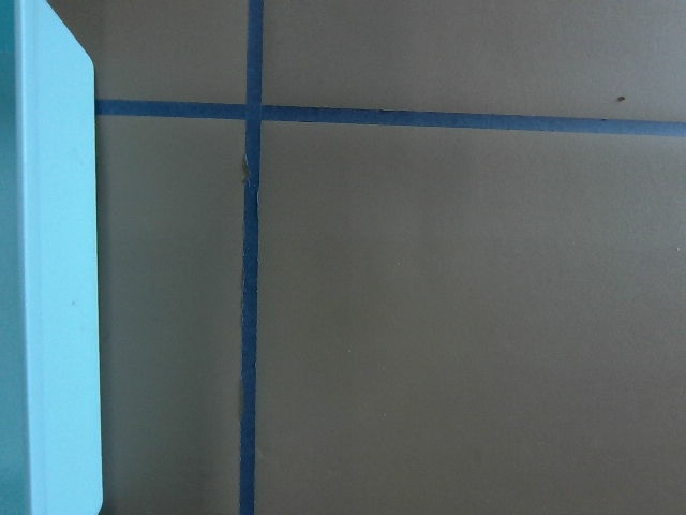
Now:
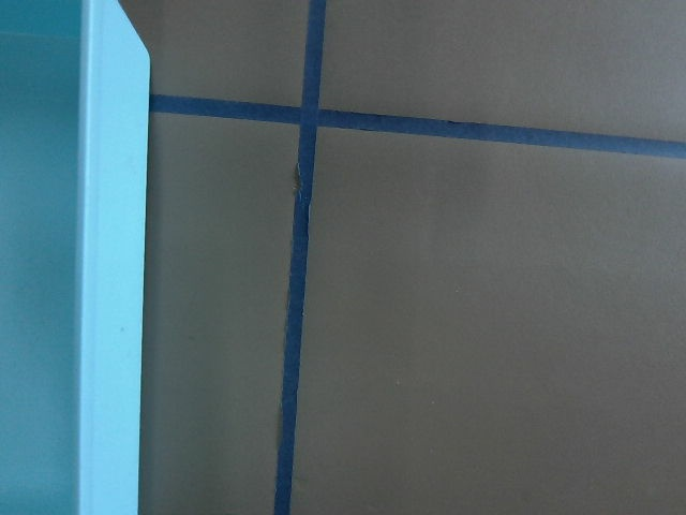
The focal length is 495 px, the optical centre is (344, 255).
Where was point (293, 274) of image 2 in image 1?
[246, 255]
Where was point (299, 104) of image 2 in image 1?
[244, 102]
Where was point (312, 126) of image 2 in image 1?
[256, 120]
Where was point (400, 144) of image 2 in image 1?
[337, 132]
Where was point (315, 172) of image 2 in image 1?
[261, 161]
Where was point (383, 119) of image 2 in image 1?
[320, 111]
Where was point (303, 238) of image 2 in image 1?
[254, 222]
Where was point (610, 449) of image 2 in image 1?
[551, 404]
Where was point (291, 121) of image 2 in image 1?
[236, 117]
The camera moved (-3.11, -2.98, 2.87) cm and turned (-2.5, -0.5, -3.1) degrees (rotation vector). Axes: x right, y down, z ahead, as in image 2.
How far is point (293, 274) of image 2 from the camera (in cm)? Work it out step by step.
Same point in image 1: (246, 255)
Lens distortion: small
Without the rotation = (246, 255) rotated by (2.5, 0.5, 3.1) degrees = (251, 228)
Shift in y = 228 − 274 = -46 px
Pixels from centre = 228 − 255 = -27 px
Depth = (focal length × move down − pixels from centre × move ahead) / shift = (495 × (-2.98) − (-27) × 2.87) / (-46) = (-1475.1 − (-77.49)) / (-46) = -1397.61 / (-46) = 30.4 cm
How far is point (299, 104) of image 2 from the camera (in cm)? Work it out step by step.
Same point in image 1: (244, 102)
Lens distortion: small
Without the rotation = (244, 102) rotated by (2.5, 0.5, 3.1) degrees = (256, 73)
Shift in x = 256 − 299 = -43 px
Pixels from centre = 256 − 344 = -88 px
Depth = (focal length × move right − pixels from centre × move ahead) / shift = (495 × (-3.11) − (-88) × 2.87) / (-43) = (-1539.45 − (-252.56)) / (-43) = -1286.89 / (-43) = 29.9 cm
